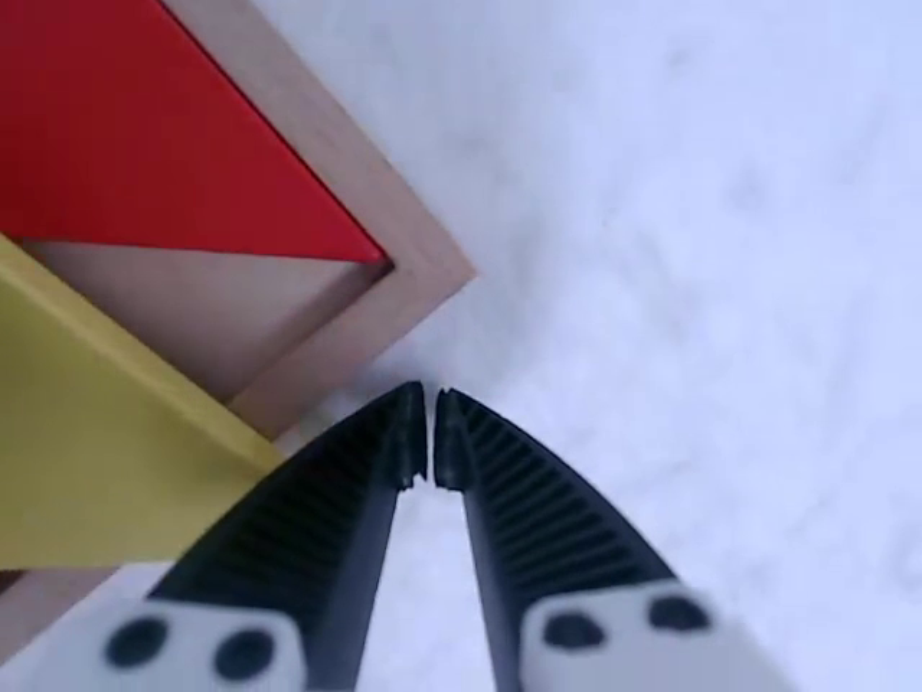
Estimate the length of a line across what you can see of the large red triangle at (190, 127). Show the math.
Actual size ≈ 3.6 cm
Edges: (182, 249), (197, 43)
Apparent size = √((197 − 182)² + (249 − 43)²) = 207 px
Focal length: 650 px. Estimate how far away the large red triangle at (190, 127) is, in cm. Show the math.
Depth = focal length × actual size / apparent size = 650 × 3.6 / 207 = 11.3 cm
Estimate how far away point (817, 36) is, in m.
0.126
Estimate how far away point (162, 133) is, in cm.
11.8
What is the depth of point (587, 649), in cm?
7.4
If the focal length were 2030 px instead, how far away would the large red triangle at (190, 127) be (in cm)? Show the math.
Depth = focal length × actual size / apparent size = 2030 × 3.6 / 207 = 35.3 cm
